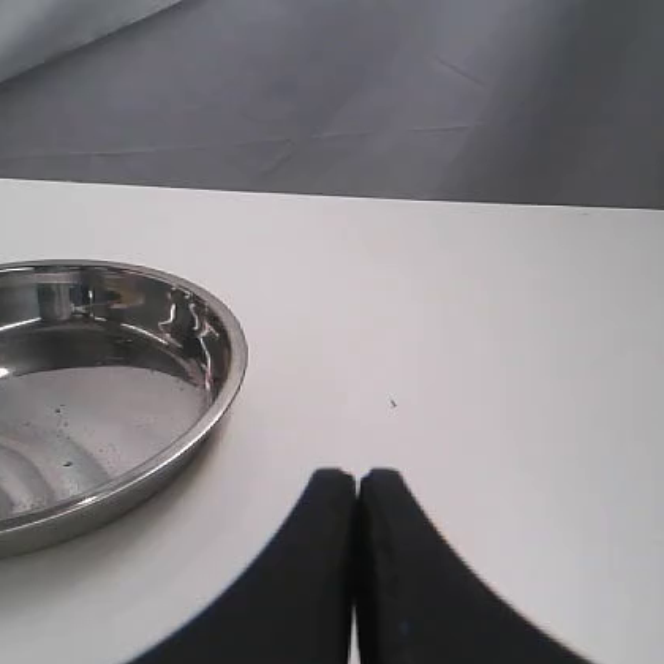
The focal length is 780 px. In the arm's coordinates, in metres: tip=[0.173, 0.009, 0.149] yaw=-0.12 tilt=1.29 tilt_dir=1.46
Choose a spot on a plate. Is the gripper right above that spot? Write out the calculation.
Plate: pixel (228, 384)
Spot straight below the gripper: below the picture
Error right in the picture ≈ -0.056 m
Error up in the picture ≈ 0.217 m
Picture right, in the arm's axes = (cos(yaw), sin(yaw)) = (cos(-0.12), sin(-0.12)) = (0.993, -0.120)
Picture up, in the arm's axes = (-sin(yaw), cos(yaw)) = (0.120, 0.993)
Move = error right × picture right + error up × picture up = -0.056 × (0.993, -0.120) + 0.217 × (0.120, 0.993) = (-0.030, 0.222) m
Goal = tip + move = (0.173, 0.009) + (-0.030, 0.222) = (0.143, 0.231) m
Distance to move = √((-0.030)² + 0.222²) = 0.224 m
Lined up (within 0.02 m)? 0.224 ≥ 0.02, so no
